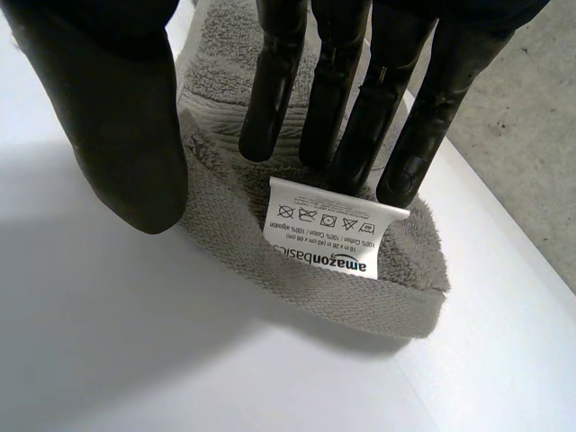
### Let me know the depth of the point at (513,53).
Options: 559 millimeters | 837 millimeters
559 millimeters

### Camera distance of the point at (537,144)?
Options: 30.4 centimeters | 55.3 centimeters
55.3 centimeters

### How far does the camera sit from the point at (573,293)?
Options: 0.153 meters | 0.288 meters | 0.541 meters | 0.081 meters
0.541 meters

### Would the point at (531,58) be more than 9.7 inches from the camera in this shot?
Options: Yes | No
Yes

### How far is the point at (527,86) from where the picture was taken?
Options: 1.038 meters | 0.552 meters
0.552 meters

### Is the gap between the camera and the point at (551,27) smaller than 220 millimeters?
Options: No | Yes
No

